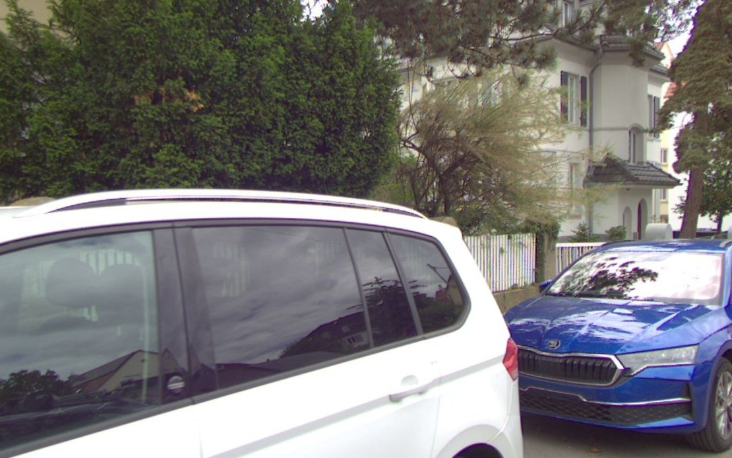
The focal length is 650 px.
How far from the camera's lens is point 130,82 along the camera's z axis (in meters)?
5.31

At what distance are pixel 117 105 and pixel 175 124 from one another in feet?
1.80

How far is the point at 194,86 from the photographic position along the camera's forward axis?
5647 mm

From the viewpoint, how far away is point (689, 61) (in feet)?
71.7

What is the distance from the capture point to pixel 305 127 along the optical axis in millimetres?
6573

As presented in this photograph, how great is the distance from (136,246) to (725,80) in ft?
74.7

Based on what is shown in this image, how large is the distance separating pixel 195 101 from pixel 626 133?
2359cm

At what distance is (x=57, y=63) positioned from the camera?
574 cm

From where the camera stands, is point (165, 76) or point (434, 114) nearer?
point (165, 76)

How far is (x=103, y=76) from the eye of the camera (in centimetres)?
554

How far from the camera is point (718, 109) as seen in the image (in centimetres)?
2152

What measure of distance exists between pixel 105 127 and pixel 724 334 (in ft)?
16.8

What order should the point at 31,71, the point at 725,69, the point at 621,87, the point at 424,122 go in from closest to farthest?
1. the point at 31,71
2. the point at 424,122
3. the point at 725,69
4. the point at 621,87

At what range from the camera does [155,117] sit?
5483 millimetres

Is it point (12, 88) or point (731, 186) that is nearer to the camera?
point (12, 88)

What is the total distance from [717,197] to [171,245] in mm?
31392

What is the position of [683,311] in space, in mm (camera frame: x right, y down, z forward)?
(2273, 573, 5113)

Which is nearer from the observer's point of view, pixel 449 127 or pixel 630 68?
pixel 449 127

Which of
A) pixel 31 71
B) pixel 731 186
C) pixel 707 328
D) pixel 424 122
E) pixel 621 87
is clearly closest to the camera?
pixel 707 328

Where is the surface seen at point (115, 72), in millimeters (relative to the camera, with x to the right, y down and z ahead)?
(-2150, -1293, 5391)

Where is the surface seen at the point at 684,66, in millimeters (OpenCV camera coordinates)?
(9741, -4830, 21843)

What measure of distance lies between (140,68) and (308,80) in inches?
67.8

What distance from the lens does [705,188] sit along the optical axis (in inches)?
1162
